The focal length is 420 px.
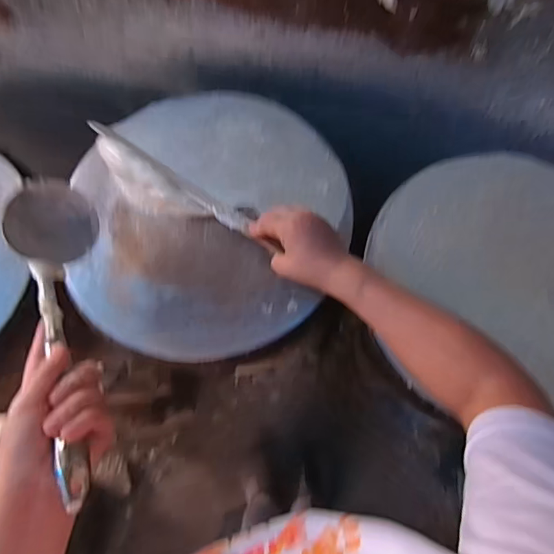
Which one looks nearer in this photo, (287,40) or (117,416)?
(287,40)

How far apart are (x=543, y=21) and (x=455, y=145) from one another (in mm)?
252

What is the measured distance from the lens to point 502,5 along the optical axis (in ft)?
1.602

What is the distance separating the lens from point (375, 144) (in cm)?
78.9

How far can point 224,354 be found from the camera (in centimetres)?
52.4

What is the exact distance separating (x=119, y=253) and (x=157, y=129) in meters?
0.191

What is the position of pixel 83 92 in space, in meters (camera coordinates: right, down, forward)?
(-0.329, -0.326, 0.795)

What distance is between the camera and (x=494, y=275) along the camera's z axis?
1.720ft

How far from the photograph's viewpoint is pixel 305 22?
1.964 ft

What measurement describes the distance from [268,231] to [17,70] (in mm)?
563

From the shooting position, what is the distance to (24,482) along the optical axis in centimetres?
34.5

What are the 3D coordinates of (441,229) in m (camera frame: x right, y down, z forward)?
(0.229, -0.066, 0.552)

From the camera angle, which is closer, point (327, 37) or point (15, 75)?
point (327, 37)

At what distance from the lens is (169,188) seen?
0.557m

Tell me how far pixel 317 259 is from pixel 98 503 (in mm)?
1158

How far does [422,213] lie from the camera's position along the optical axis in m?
0.560

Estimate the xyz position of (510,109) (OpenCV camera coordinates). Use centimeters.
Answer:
(37.7, -26.8, 62.4)

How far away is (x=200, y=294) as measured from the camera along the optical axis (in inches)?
21.45

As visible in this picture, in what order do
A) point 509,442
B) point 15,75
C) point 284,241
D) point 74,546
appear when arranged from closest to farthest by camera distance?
1. point 509,442
2. point 284,241
3. point 15,75
4. point 74,546

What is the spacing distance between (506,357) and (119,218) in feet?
1.599

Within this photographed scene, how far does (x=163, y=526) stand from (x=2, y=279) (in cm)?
107.1

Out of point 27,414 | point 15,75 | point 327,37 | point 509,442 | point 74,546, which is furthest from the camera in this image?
point 74,546

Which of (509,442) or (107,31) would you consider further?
(107,31)
